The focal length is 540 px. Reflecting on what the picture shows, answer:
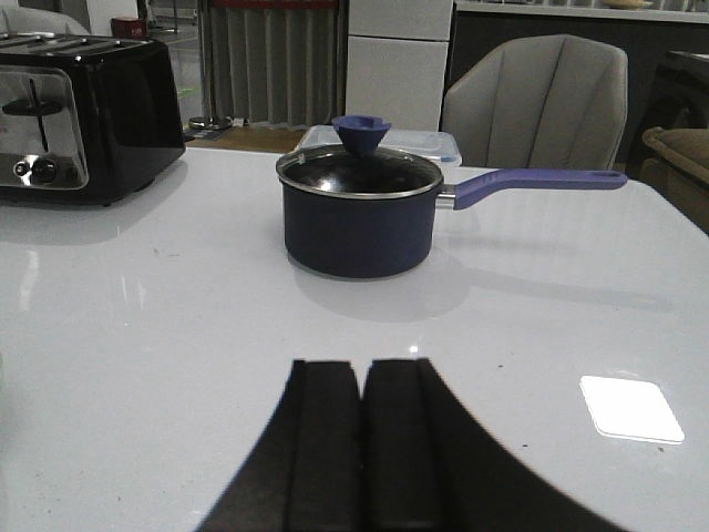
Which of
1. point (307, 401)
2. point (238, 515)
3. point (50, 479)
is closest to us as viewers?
point (238, 515)

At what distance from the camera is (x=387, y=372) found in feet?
0.356

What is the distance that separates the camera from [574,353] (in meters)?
0.447

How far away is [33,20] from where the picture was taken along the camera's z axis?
61.61 inches

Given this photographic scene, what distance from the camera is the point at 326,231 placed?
52.1cm

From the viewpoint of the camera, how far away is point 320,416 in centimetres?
9.2

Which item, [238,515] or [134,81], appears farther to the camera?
[134,81]

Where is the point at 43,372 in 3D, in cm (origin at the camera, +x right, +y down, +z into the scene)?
(-22.1, 8.6, 39.6)

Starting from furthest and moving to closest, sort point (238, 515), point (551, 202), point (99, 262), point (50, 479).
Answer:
1. point (551, 202)
2. point (99, 262)
3. point (50, 479)
4. point (238, 515)

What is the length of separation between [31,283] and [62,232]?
11.5 centimetres

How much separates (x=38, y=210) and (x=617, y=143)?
1214 millimetres

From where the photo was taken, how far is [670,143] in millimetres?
1520

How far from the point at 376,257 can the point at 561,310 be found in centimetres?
17.8

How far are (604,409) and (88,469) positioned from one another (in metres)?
0.338

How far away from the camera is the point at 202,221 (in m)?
0.654

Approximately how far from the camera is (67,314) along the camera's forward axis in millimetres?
465

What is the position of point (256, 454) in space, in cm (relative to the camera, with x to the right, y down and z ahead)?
(-1.4, 3.0, 8.3)

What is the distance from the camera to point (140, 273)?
0.534 metres

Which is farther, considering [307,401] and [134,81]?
[134,81]

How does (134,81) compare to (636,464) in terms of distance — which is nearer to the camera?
(636,464)

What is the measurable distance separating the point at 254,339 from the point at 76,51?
420 mm

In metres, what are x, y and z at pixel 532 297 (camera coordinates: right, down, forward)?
(0.175, 0.043, 0.528)

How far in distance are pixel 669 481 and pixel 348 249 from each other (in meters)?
0.309
